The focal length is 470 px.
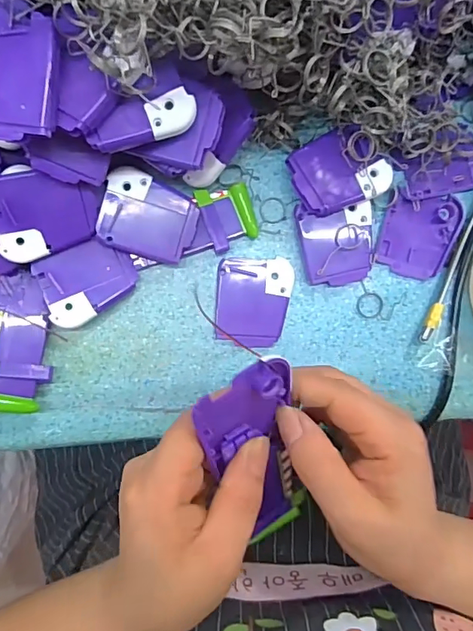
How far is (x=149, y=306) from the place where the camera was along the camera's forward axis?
0.325 m

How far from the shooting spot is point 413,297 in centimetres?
33.2

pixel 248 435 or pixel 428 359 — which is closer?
pixel 248 435

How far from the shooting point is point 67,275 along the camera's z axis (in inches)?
12.07

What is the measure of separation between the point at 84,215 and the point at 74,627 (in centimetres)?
23.6

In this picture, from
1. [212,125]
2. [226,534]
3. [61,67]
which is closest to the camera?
[226,534]

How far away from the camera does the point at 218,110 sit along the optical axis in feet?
0.870

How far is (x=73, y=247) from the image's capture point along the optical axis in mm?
307

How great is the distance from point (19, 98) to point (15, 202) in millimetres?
66

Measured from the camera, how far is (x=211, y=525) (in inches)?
8.44

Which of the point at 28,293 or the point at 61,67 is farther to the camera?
the point at 28,293

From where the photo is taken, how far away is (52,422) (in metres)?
0.323

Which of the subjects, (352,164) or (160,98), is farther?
(352,164)

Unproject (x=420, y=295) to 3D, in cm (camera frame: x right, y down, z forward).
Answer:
(13.1, -1.4, 33.1)

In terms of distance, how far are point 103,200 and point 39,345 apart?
10.5cm

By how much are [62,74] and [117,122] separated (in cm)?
3.4

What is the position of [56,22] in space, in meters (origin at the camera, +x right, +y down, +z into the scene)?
(-0.088, -0.144, 0.228)

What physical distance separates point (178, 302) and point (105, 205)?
0.080 meters

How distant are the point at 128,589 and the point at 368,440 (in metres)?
0.137

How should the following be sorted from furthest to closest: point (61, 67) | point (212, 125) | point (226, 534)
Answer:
point (212, 125)
point (61, 67)
point (226, 534)

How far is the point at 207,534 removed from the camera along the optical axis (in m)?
0.213

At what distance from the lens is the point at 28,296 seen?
0.310 meters

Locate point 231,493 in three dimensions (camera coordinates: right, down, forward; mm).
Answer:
(-2, 84, 219)
